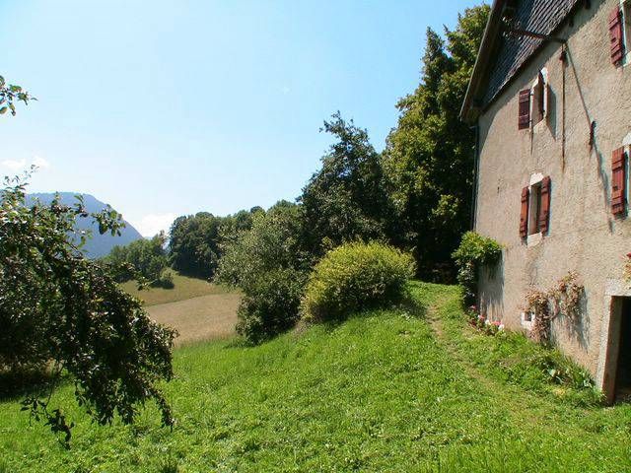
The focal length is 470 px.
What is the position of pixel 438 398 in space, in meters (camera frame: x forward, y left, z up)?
(8.09, -2.12, -2.80)

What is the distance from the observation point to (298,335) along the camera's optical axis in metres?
16.0

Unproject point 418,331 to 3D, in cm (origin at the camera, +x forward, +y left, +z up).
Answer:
(1202, -264, -244)

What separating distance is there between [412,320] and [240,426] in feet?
20.6

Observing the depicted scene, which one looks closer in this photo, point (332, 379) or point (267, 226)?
point (332, 379)

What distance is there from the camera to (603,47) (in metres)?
7.95

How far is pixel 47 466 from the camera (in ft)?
27.2

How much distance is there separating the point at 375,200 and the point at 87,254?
18127 millimetres

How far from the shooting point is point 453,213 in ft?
70.7

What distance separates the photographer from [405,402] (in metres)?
8.20

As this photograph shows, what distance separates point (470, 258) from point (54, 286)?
11.8 metres

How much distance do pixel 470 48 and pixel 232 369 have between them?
18.3 m

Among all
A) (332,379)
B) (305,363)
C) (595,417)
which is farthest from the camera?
(305,363)

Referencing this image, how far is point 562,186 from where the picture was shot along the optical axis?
9.34 metres

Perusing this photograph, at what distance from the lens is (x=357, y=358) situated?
35.7ft

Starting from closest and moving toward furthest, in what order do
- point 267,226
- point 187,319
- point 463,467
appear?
point 463,467 → point 267,226 → point 187,319

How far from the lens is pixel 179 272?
78312 millimetres

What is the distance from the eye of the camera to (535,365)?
8844 mm

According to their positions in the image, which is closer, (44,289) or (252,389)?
(44,289)

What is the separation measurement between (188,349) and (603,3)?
19.0 meters

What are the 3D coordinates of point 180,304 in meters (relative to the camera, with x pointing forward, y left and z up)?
(45.06, 12.93, -6.58)

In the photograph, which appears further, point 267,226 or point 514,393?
point 267,226

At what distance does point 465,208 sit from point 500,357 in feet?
43.4
